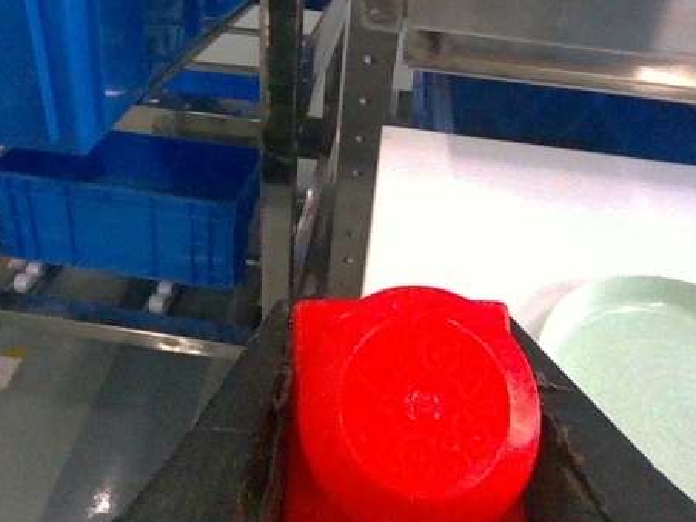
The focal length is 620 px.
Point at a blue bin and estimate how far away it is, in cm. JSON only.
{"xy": [148, 208], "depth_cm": 97.3}
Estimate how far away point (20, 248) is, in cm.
104.5
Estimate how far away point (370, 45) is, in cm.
64.4
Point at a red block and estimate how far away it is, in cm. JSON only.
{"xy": [416, 416], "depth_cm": 6.8}
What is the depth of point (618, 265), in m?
0.436
